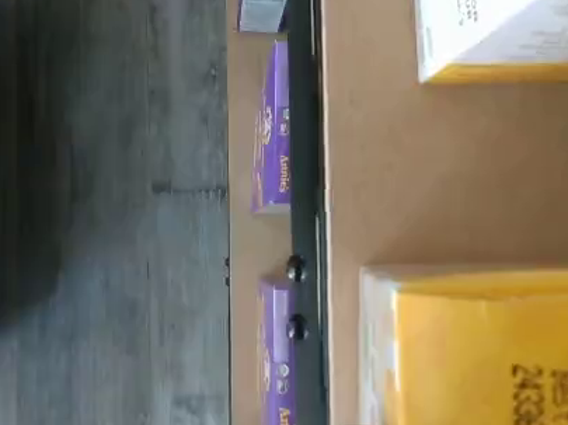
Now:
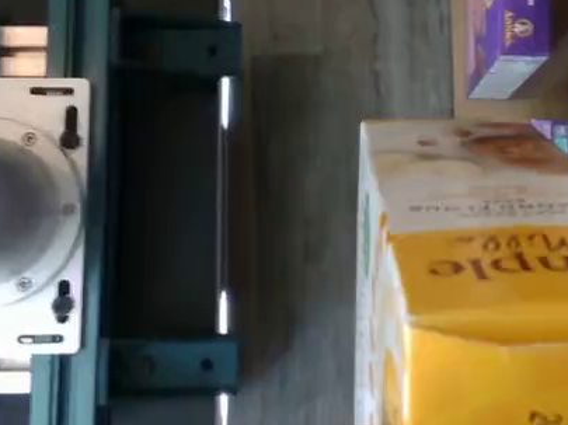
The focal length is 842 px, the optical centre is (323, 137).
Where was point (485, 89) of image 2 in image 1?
[250, 19]
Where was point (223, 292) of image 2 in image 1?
out of view
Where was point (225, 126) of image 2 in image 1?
out of view
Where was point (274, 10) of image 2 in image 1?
out of view
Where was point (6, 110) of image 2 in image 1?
out of view
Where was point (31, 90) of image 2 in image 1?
out of view
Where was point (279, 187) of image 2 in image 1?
[46, 123]
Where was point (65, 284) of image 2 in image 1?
out of view
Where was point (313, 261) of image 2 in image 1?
[81, 199]
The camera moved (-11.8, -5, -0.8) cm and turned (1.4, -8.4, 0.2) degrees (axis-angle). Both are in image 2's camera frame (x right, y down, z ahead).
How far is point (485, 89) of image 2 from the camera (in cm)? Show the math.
In image 1: (250, 19)
Lens distortion: small
With the camera's turn undone = (250, 19) rotated by (-1.4, 8.4, -0.2) degrees = (373, 40)
Disparity in x = 373 - 485 = -112 px
Pixels from centre = 373 - 323 = 50 px
Depth = (focal length * move right - pixels from centre * move ahead) / disparity = (842 * (-11.8) - 50 * (-0.8)) / (-112) = (-9935.6 - (-40)) / (-112) = -9895.6 / (-112) = 88.4 cm
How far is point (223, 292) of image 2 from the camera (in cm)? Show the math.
In image 1: out of view, so can't triangulate
Estimated depth ≈ 67.1 cm
